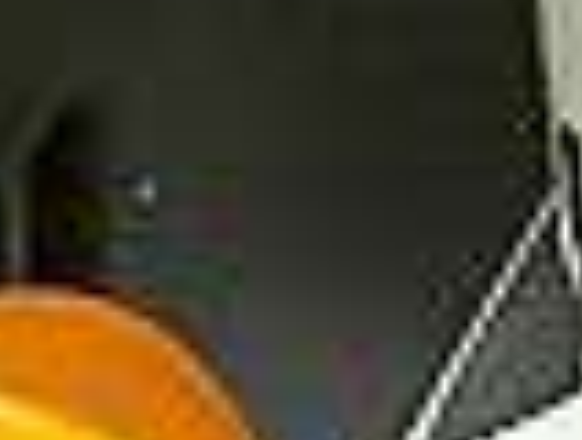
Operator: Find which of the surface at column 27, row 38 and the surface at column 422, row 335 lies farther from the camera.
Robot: The more distant is the surface at column 27, row 38.
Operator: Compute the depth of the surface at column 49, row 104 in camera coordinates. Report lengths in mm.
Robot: 460 millimetres or so.
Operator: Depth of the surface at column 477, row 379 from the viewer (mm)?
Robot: 446 millimetres.
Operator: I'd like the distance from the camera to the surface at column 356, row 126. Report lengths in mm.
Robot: That's 441 millimetres.
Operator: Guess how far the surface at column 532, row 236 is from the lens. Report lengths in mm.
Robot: Around 418 millimetres.
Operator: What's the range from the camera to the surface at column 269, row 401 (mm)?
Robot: Around 420 millimetres.
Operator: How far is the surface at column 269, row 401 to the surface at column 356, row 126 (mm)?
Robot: Roughly 123 millimetres in a straight line.
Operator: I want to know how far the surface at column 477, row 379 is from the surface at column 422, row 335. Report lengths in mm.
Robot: About 44 millimetres.
